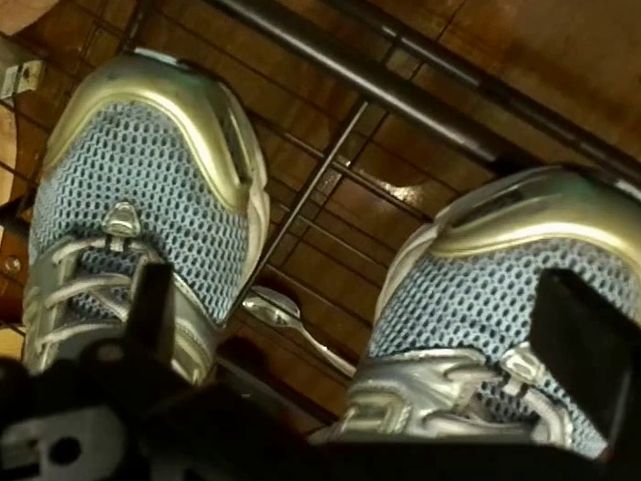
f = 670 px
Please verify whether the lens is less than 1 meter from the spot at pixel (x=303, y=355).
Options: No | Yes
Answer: Yes
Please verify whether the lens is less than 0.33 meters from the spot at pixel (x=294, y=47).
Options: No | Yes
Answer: Yes
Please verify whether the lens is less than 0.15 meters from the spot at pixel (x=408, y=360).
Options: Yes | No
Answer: No
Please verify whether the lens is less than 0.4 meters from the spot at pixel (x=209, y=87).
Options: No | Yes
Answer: Yes
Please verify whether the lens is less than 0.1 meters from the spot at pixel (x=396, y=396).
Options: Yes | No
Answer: No
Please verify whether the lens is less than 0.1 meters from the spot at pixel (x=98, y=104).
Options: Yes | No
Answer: No
